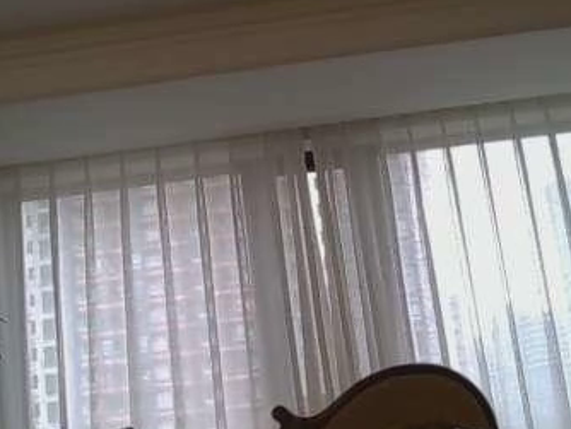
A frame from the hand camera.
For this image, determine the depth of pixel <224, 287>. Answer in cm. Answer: approx. 327 cm
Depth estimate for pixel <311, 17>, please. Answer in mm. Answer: approx. 2627 mm
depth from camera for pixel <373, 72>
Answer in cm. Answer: approx. 278 cm
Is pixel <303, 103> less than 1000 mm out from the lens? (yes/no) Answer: no
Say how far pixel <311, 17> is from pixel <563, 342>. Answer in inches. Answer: approx. 74 in
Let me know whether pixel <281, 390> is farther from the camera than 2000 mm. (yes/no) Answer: yes
